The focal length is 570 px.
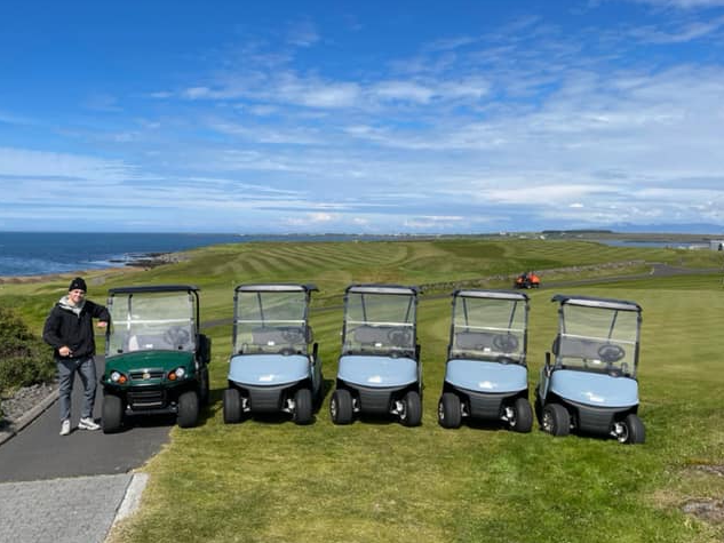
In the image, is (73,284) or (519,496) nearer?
(519,496)

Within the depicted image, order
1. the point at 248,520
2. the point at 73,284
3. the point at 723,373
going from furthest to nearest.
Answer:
the point at 723,373
the point at 73,284
the point at 248,520

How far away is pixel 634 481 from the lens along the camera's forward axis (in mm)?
7818

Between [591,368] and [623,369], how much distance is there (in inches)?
21.9

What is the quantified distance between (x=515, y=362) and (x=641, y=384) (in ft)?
17.1

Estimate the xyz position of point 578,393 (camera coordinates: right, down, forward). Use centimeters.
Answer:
(358, 203, 945)

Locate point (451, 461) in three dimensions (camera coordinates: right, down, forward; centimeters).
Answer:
(134, 286, 860)

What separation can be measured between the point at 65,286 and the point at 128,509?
54.6m

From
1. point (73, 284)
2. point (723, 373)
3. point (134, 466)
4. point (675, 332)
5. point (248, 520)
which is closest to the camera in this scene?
point (248, 520)

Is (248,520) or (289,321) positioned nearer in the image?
(248,520)

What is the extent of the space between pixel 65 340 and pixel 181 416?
7.69 ft

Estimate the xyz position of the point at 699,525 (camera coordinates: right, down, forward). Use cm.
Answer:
(380, 286, 644)

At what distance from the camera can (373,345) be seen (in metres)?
10.7

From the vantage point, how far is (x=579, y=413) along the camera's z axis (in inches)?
371

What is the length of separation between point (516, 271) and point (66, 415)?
203 ft

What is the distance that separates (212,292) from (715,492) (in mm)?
36448

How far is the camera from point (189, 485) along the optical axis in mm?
7461

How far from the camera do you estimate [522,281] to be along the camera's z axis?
157ft

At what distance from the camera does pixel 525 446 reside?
9216mm

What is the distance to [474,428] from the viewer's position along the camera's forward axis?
10.3 meters

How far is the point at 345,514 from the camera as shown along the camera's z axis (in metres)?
6.70

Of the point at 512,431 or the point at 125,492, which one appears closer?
the point at 125,492

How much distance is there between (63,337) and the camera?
9.70 m
